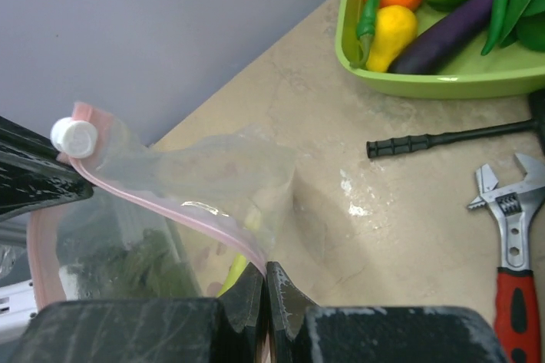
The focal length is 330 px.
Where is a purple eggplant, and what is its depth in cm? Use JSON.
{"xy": [437, 44], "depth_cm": 39.9}
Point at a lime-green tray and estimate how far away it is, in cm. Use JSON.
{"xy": [519, 75], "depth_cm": 31.9}
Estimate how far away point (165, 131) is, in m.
0.651
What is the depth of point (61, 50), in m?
0.460
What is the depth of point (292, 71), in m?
0.540
